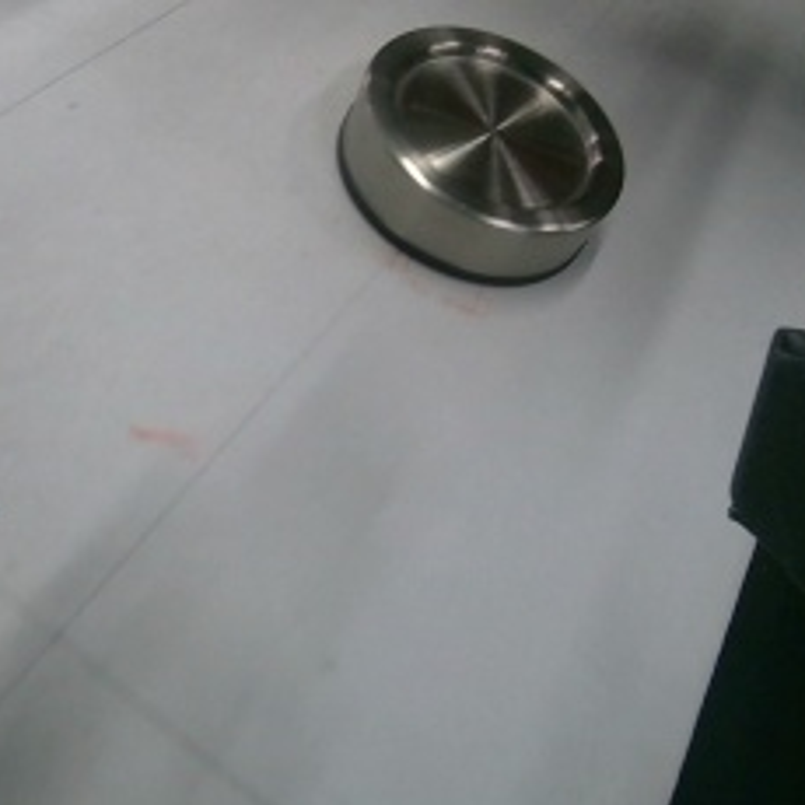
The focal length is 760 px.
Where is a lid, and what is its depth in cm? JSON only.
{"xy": [481, 148], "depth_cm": 18.8}
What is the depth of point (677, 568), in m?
0.168
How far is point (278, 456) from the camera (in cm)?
15.5
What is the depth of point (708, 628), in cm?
16.3
